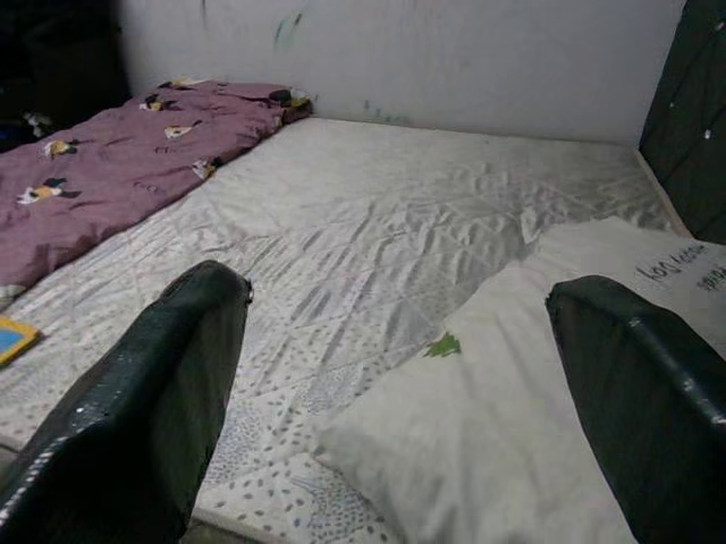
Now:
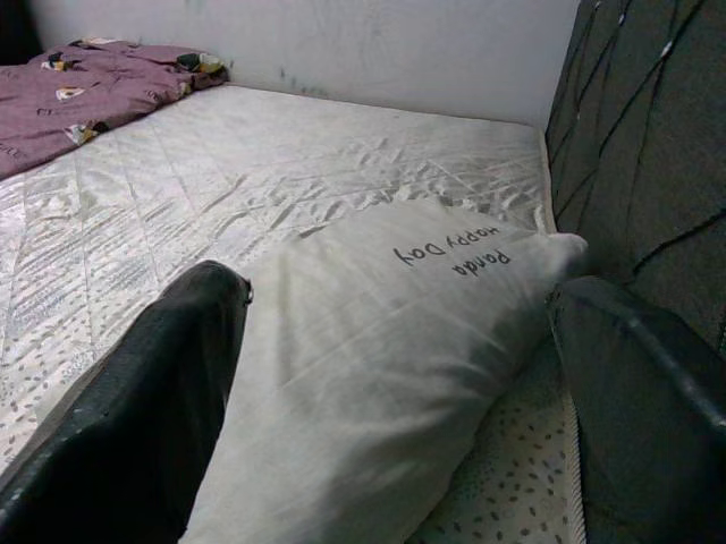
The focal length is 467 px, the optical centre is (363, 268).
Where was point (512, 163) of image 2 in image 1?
[620, 182]
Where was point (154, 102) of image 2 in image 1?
[256, 136]
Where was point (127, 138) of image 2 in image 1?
[243, 172]
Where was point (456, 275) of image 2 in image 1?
[705, 292]
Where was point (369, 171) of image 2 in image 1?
[487, 195]
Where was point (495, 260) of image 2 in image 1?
[722, 275]
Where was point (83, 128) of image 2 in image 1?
[205, 164]
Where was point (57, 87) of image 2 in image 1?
[163, 127]
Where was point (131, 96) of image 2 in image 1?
[235, 132]
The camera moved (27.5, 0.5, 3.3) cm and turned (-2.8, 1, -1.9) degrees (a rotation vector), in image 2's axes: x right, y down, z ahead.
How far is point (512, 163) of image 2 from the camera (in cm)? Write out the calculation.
Match in image 1: (620, 182)
Lens distortion: small
With the camera's turn undone = (620, 182) rotated by (2.8, -1, 1.9) degrees = (615, 168)
Shift in x = 615 - 512 = 103 px
Pixels from centre = 615 - 363 = 252 px
Depth = (focal length × move right - pixels from centre × move ahead) / shift = (467 × 27.5 - 252 × 3.3) / 103 = (12842.5 - 831.6) / 103 = 12010.9 / 103 = 116.6 cm
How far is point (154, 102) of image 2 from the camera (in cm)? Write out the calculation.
Match in image 1: (256, 136)
Lens distortion: small
With the camera's turn undone = (256, 136) rotated by (2.8, -1, 1.9) degrees = (251, 107)
Shift in x = 251 - 154 = 97 px
Pixels from centre = 251 - 363 = -112 px
Depth = (focal length × move right - pixels from centre × move ahead) / shift = (467 × 27.5 - (-112) × 3.3) / 97 = (12842.5 - (-369.6)) / 97 = 13212.1 / 97 = 136.2 cm
